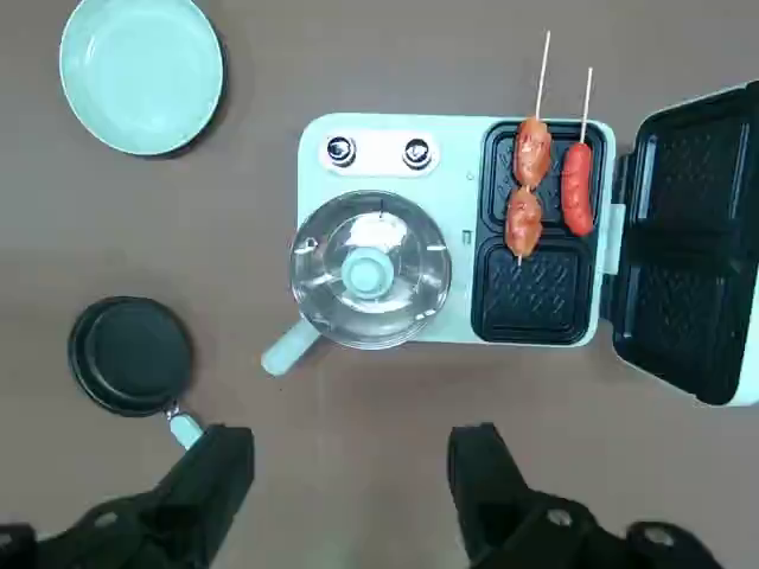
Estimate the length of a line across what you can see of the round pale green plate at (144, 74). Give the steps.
Physical size ≈ 20.0 cm
Edges: (61, 78), (224, 78)
Apparent size = 224 - 61 = 163 px
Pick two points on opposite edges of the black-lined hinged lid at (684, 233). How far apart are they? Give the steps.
Physical size ≈ 25.8 cm
Edges: (684, 103), (684, 390)
Apparent size = 390 - 103 = 287 px
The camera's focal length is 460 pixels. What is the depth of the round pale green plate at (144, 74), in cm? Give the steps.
Depth = focal length · physical size / apparent size = 460 · 20.0 / 163 = 56.4 cm
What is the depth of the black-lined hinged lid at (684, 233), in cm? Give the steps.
Depth = focal length · physical size / apparent size = 460 · 25.8 / 287 = 41.4 cm
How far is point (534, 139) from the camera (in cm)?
48.4
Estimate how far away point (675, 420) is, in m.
0.594
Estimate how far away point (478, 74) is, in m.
0.545
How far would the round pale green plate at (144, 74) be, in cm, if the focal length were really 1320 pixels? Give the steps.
Depth = focal length · physical size / apparent size = 1320 · 20.0 / 163 = 162.0 cm
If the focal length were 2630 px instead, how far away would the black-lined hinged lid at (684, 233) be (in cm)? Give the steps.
Depth = focal length · physical size / apparent size = 2630 · 25.8 / 287 = 236.4 cm
